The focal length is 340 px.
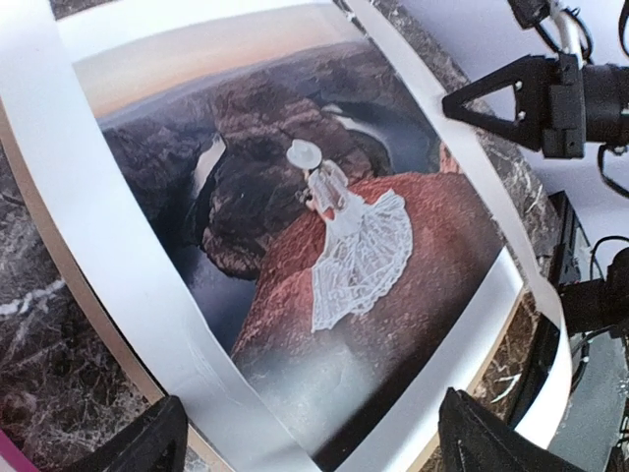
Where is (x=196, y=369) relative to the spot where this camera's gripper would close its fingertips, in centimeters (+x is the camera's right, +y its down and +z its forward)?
(-5.6, 1.0, 5.7)

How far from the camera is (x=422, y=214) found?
0.251m

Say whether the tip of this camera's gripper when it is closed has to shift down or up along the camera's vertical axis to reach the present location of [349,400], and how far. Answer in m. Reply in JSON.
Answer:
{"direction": "down", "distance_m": 0.043}

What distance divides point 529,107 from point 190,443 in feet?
0.928

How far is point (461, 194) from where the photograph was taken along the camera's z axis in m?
0.282

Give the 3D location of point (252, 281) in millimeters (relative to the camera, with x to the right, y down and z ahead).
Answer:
(-29, 24, 179)

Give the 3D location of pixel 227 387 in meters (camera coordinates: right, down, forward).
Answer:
(-0.040, 0.076, 0.156)

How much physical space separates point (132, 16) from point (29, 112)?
106mm

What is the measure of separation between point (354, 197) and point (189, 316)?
0.430 ft

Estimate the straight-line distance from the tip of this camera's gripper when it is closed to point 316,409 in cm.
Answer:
9.3

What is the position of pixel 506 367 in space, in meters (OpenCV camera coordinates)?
(0.190, 0.123, 0.265)

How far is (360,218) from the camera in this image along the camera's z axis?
0.223 meters

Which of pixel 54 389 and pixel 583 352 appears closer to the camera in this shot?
pixel 54 389

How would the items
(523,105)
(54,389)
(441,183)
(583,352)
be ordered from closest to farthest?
(54,389)
(523,105)
(441,183)
(583,352)

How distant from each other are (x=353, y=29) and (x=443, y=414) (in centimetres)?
32.0

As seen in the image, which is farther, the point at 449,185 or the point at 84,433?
the point at 449,185

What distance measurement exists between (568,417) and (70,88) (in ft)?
1.989

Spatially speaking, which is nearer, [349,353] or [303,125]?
[349,353]

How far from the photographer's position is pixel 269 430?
0.159 meters

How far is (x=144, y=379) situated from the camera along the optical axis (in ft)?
0.461

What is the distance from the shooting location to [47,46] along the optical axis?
0.149 metres

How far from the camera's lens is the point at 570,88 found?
140 millimetres

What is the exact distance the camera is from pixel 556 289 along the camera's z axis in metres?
0.330

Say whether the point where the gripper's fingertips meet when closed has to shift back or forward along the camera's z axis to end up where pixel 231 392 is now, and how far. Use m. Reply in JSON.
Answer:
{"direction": "forward", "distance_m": 0.063}

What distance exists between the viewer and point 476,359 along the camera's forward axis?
241 mm

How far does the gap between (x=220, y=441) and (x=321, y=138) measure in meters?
0.196

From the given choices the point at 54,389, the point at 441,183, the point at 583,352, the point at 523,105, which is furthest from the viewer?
the point at 583,352
